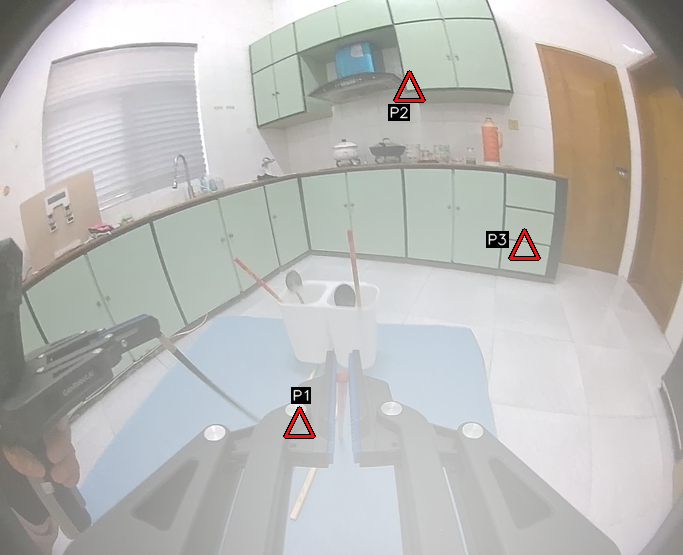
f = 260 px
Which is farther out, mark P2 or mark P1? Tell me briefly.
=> The farther one is mark P2.
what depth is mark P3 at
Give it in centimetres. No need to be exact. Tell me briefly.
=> Roughly 150 cm from the viewpoint.
